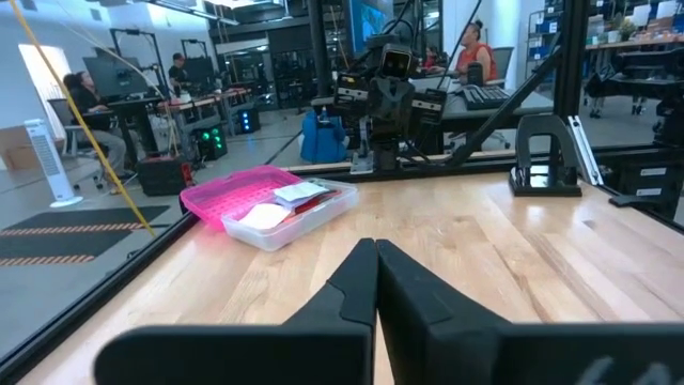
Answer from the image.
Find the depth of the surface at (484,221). Around 52.3 cm.
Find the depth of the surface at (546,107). Around 82.9 cm.
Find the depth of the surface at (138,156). Around 392.1 cm.
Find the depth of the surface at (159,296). Around 42.8 cm.
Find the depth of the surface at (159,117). Around 398.8 cm.
